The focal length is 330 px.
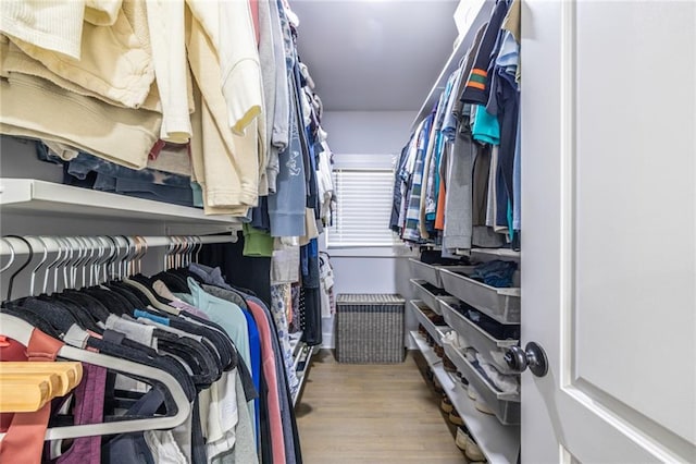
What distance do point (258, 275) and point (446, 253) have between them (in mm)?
795

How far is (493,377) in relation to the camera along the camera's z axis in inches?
42.5

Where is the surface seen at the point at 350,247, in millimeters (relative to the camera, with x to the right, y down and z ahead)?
(27, 155, 3215)

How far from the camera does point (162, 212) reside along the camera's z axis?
27.4 inches

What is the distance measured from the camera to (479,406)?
4.49 feet

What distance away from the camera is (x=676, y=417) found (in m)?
0.41

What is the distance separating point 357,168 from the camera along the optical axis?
317cm

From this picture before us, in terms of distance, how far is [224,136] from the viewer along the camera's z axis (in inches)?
25.1

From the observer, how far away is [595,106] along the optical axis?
544 mm

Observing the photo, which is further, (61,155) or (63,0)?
(61,155)

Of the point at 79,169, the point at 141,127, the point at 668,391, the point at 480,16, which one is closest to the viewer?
the point at 668,391

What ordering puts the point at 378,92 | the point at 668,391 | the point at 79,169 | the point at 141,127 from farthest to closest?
the point at 378,92, the point at 79,169, the point at 141,127, the point at 668,391

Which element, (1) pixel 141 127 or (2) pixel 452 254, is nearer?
(1) pixel 141 127

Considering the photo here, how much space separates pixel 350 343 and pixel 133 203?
2.46 meters

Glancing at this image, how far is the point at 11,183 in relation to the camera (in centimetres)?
44

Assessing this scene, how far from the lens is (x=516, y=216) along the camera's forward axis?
86 cm

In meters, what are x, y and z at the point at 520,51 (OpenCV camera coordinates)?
(0.44, -0.46, 0.84)

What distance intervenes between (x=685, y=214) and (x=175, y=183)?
3.08 ft

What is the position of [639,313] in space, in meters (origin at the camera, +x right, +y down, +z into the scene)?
(0.40, 0.11, 0.45)

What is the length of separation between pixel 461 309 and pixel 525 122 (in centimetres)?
99

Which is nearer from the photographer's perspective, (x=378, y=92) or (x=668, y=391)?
(x=668, y=391)

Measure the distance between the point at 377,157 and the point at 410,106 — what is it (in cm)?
55

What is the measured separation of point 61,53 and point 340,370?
8.66 feet
